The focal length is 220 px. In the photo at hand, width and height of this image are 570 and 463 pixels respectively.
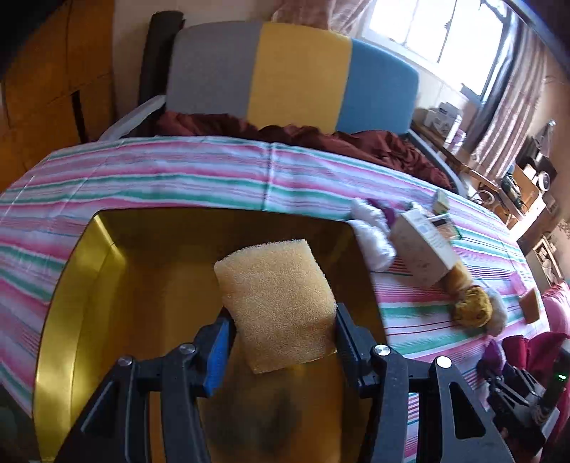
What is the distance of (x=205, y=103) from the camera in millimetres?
723

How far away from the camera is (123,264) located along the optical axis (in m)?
0.195

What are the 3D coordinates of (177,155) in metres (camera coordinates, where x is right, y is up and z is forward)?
(-0.189, 0.168, 0.334)

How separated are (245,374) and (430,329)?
0.217 metres

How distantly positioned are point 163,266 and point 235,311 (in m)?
0.147

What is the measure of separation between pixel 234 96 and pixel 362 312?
90.7 centimetres

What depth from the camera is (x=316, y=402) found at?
0.151 meters

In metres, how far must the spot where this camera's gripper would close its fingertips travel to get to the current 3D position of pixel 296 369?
0.079

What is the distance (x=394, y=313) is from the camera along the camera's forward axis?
0.215 meters

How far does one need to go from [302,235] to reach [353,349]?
0.151 meters

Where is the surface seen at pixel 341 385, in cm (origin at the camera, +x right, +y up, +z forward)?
(5.2, -12.1, 16.2)

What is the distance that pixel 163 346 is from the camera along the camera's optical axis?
15.7 centimetres

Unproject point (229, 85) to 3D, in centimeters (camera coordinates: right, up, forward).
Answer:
(-21.8, 66.1, 68.1)

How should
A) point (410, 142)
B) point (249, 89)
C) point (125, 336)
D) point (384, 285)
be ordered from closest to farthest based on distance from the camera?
point (125, 336) < point (384, 285) < point (249, 89) < point (410, 142)

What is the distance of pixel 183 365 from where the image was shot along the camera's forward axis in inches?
2.43

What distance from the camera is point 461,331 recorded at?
8.31 inches

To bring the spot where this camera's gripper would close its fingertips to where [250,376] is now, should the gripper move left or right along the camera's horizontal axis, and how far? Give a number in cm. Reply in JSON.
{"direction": "left", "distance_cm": 2.7}

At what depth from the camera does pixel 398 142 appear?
0.566 meters

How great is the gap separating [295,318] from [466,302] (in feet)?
0.867

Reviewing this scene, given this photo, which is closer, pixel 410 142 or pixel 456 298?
pixel 456 298

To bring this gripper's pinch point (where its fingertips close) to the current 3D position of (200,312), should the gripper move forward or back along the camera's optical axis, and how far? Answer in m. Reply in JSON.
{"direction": "forward", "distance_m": 0.053}

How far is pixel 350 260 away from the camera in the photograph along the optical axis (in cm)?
21.0

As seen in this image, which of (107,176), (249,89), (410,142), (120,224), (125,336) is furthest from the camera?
(410,142)

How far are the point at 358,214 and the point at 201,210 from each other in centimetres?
18.9

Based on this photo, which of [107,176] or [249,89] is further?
[249,89]

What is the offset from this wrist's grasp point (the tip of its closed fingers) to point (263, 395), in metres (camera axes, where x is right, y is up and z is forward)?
(-0.016, -0.085, 0.019)
